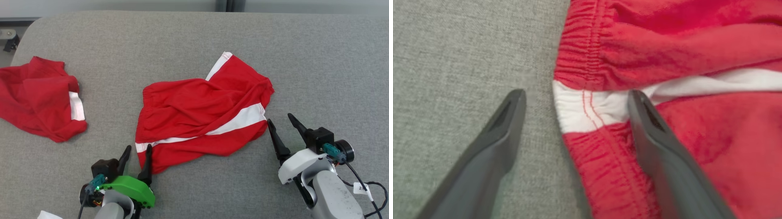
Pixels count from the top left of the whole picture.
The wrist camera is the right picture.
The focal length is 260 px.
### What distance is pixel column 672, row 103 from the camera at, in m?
0.110 m

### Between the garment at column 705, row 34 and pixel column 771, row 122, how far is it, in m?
0.043 m

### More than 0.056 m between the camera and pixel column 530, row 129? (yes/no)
Yes

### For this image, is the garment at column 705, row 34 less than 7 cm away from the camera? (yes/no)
No

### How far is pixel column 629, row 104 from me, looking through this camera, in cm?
10.2 cm

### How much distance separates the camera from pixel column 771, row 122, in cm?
9.9 cm

